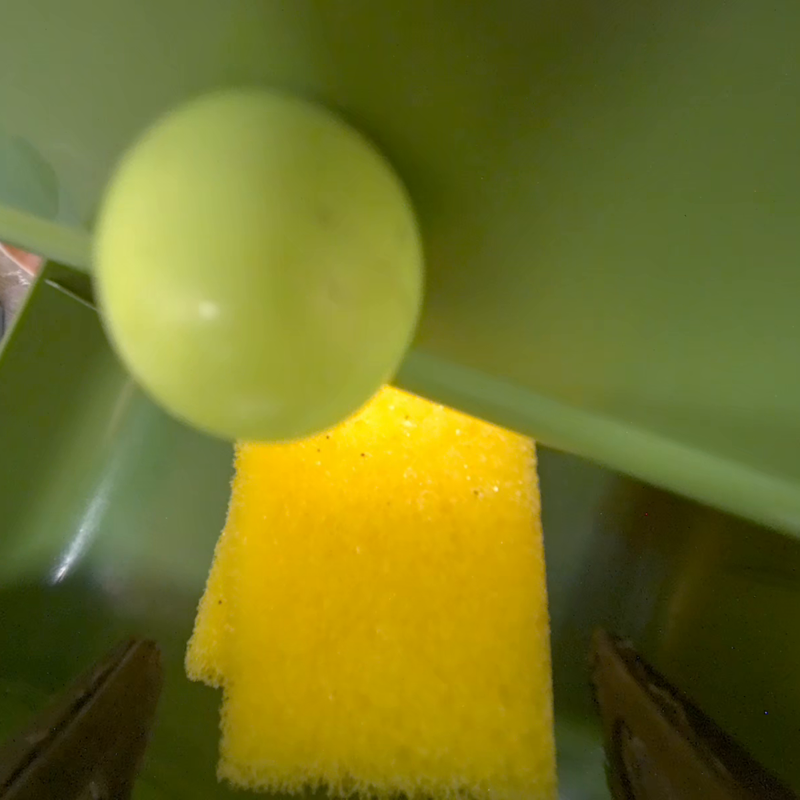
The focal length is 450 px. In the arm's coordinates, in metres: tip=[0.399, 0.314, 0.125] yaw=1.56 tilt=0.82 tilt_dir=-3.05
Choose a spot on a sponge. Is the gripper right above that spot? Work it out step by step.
Sponge: at (373, 601)
Going straight down, the gripper lands at: (365, 659)
Error right in the image ≈ 0.002 m
Error up in the image ≈ 0.011 m
Image right, in the arm's axes = (cos(yaw), sin(yaw)) = (cos(1.56), sin(1.56)) = (0.011, 1.000)
Image up, in the arm's axes = (-sin(yaw), cos(yaw)) = (-1.000, 0.011)
Move = error right · image right + error up · image up = 0.002 · (0.011, 1.000) + 0.011 · (-1.000, 0.011) = (-0.011, 0.002) m
Goal = tip + move = (0.399, 0.314) + (-0.011, 0.002) = (0.388, 0.316) m
Length of the move = √((-0.011)² + 0.002²) = 0.011 m
Lined up (within 0.02 m)? 0.011 < 0.02, so yes
